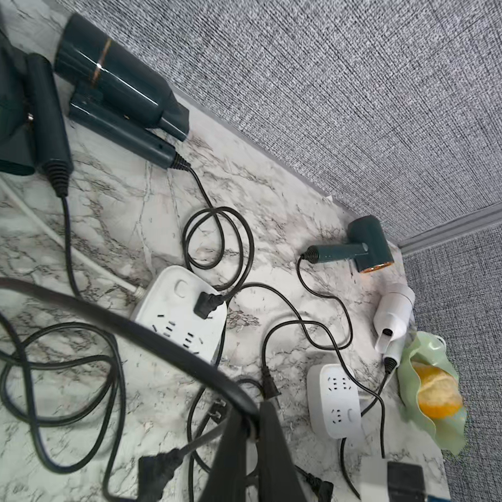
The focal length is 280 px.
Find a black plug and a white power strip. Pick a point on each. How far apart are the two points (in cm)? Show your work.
Black plug: pixel (210, 300), depth ~ 31.2 cm
White power strip: pixel (163, 312), depth ~ 29.4 cm
Difference across the image ~ 4.8 cm
Depth difference = 31.2 - 29.4 = 1.8 cm
Distance = sqrt(difference across the image**2 + depth difference**2) = sqrt(4.8**2 + 1.8**2) = 5.1 cm
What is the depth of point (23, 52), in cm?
28.6
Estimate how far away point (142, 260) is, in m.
0.329
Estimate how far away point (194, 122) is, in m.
0.454
